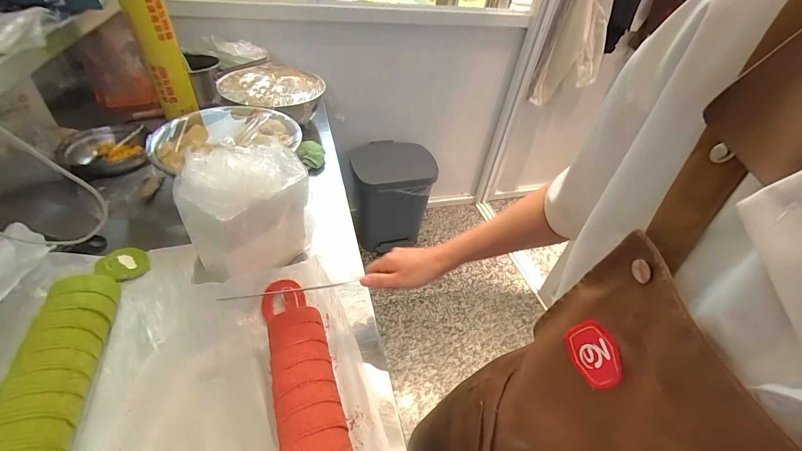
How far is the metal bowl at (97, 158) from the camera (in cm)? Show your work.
Edges: (54, 155), (145, 139)
Actual span ≈ 22.3 cm
Apparent span = √((145 - 54)² + (155 - 139)²) = 92 px
Focal length ≈ 340 px
Depth = focal length × actual span / apparent span = 340 × 22.3 / 92 = 82.4 cm
